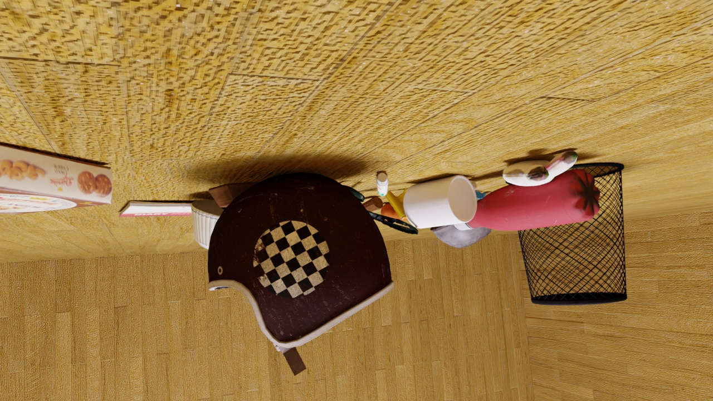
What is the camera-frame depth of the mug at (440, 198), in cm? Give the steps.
Opposite edges: (403, 208), (476, 196)
Physical size across the view ≈ 11.9 cm
Apparent size = √((476 − 403)² + (208 − 196)²) = 74 px
Focal length ≈ 510 px
Distance = focal length × physical size ÷ apparent size = 510 × 11.9 ÷ 74 = 82.0 cm
